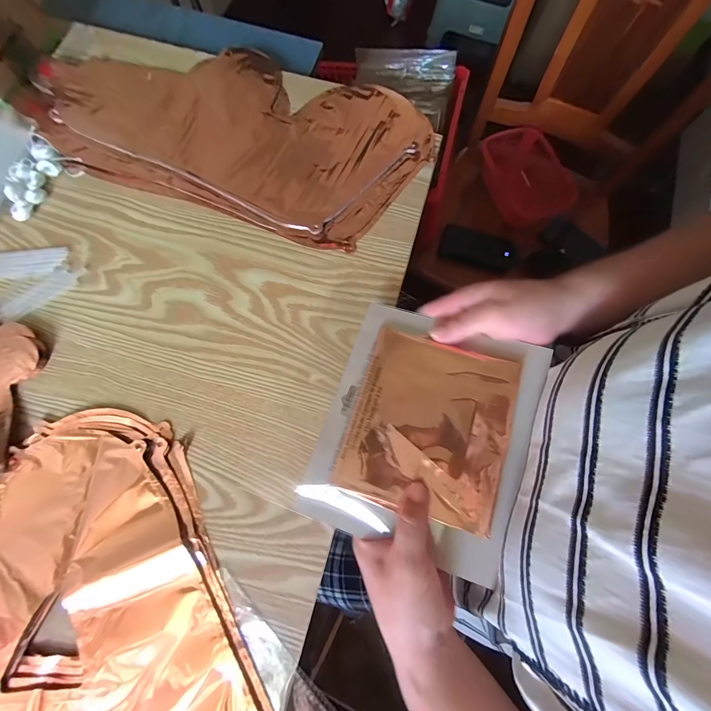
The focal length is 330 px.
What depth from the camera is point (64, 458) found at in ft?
1.02

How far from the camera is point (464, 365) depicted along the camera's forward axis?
28.5cm

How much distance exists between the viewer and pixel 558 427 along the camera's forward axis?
0.733ft

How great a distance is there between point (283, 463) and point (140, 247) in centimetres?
28.5

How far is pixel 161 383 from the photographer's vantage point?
13.24 inches

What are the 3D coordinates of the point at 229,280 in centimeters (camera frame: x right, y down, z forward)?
(-13.7, -8.2, 36.3)

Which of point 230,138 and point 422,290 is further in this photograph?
point 422,290

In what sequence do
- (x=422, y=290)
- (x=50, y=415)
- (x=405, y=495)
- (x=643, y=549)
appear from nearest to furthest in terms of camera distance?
(x=643, y=549) < (x=405, y=495) < (x=50, y=415) < (x=422, y=290)

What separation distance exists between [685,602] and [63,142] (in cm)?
65.6

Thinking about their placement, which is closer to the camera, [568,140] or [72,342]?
[72,342]

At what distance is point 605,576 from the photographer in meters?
0.17

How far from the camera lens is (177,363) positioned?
34.1cm

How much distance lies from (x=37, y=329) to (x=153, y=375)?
0.448 feet

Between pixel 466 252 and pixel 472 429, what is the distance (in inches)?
22.24

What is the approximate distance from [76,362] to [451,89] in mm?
815

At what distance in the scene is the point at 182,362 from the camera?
34.1cm

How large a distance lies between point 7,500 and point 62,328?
0.17 meters

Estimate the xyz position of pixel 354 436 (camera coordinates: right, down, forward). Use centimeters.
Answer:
(-0.1, 6.6, 27.2)

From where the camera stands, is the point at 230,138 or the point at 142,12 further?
the point at 142,12

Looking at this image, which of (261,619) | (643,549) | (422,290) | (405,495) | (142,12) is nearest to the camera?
(643,549)

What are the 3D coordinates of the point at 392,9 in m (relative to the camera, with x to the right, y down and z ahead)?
(0.175, -1.654, 1.591)

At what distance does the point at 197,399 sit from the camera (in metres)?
0.33

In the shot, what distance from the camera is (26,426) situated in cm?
32.2
